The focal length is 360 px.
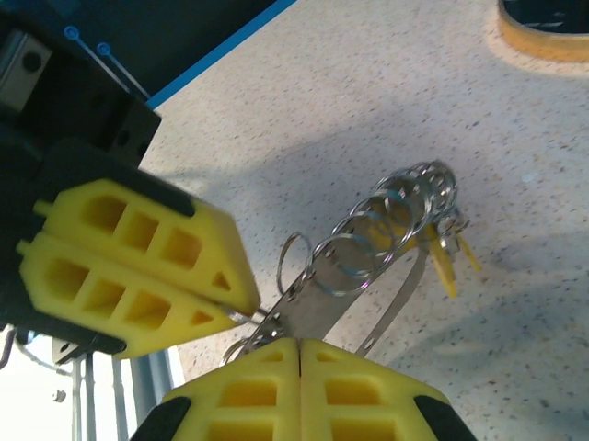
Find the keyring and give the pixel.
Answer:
[368, 248]

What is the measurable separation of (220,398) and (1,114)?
0.106m

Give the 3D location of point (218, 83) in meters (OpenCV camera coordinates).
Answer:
(-0.109, -0.199, 0.505)

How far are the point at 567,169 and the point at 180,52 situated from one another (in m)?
0.570

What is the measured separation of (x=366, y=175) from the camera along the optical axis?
0.977 ft

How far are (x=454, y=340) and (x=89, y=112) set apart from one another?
0.209 m

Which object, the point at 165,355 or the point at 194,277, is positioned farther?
the point at 165,355

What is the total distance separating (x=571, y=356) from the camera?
7.00 inches

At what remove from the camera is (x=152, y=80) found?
59.8 cm

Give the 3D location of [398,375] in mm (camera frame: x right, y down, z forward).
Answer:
(20, 30, 72)

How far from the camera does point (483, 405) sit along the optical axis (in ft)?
0.599

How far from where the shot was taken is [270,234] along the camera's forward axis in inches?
12.20

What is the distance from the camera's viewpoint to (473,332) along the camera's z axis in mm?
202

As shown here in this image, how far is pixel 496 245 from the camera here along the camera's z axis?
8.74 inches

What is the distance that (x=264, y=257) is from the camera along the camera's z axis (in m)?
0.299

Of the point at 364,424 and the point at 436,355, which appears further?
the point at 436,355

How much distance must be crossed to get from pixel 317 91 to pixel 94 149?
12.87 inches

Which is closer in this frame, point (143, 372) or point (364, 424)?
point (364, 424)
